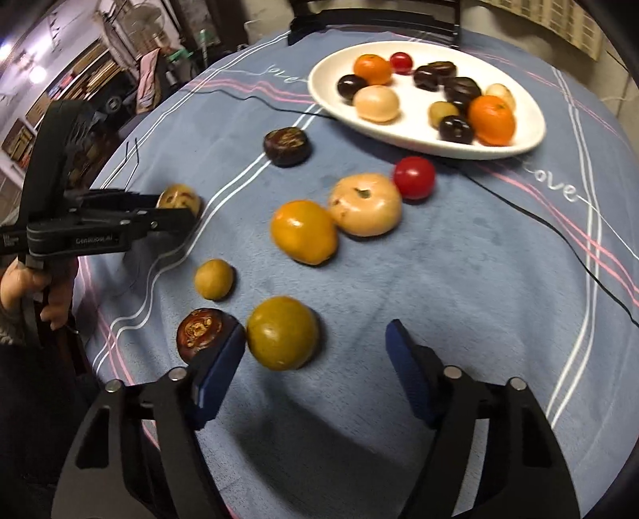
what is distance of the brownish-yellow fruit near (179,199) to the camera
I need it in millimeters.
around 180 millimeters

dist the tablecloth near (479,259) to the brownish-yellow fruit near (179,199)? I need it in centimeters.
around 23 centimeters

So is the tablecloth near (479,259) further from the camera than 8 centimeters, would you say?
yep

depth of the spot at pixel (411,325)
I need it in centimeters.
around 13 centimeters

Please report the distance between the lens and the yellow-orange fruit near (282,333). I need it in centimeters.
around 11 centimeters

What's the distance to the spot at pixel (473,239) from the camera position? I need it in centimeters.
around 14 centimeters

